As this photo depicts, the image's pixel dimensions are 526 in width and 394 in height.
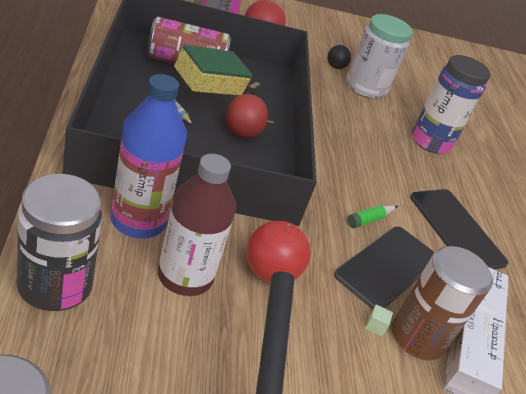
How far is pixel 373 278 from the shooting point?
2.629 feet

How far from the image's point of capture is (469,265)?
0.685 metres

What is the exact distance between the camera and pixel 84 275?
642mm

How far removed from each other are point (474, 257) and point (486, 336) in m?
0.100

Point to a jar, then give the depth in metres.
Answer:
(57, 241), 0.591 metres

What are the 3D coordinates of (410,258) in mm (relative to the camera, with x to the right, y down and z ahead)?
(188, 78, 847)

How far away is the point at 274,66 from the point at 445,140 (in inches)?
12.36

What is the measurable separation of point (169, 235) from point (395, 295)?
0.286m

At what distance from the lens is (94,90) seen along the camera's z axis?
0.895 meters

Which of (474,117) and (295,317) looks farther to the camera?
(474,117)

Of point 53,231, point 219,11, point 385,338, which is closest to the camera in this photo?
point 53,231

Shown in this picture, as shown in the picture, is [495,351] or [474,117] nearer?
[495,351]

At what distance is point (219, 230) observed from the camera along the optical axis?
66.3 centimetres

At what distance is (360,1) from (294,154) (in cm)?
234.7

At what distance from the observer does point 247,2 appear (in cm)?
130.8

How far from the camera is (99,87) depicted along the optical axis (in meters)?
0.939

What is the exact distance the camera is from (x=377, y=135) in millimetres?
1064

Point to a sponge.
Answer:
[212,71]

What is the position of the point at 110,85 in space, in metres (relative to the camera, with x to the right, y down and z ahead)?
(-0.223, -0.163, 0.972)
